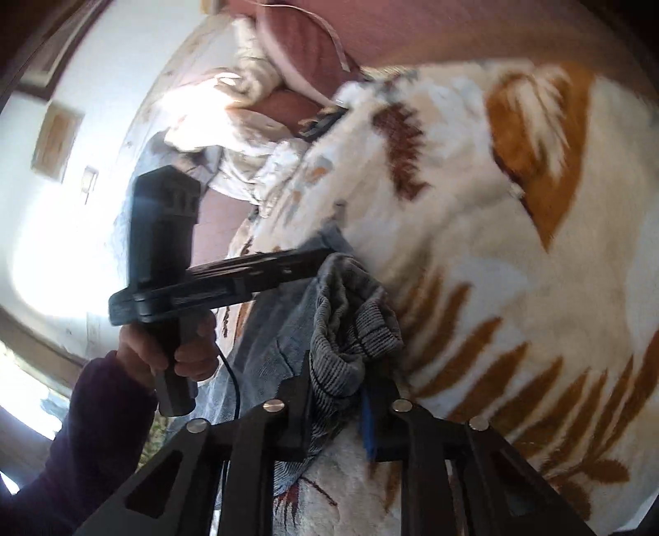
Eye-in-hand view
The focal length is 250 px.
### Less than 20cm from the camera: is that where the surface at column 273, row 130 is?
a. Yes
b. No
b

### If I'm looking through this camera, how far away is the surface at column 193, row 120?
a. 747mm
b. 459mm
b

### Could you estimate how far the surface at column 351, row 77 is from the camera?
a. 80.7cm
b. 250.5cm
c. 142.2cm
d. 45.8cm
d

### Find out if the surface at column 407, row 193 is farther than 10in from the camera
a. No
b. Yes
a

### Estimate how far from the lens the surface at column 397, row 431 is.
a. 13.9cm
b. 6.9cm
b

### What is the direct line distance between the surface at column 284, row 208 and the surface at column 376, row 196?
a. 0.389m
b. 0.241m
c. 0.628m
b

